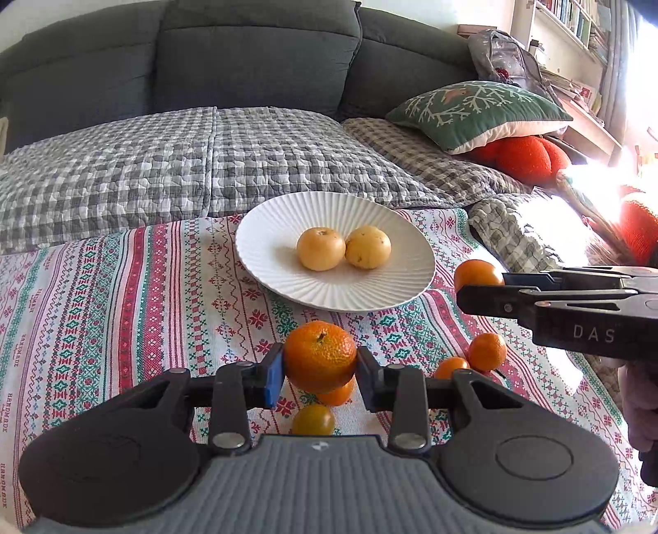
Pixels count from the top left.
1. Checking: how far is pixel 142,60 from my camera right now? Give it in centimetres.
Its depth is about 59.6 centimetres.
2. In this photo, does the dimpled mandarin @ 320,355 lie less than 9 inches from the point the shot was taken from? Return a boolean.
true
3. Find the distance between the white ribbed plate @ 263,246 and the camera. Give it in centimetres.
About 31.5 centimetres.
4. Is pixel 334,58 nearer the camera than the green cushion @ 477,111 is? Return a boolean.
false
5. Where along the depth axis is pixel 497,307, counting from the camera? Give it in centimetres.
It's 14.5 centimetres away.
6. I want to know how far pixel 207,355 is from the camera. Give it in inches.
Depth: 9.0 inches.
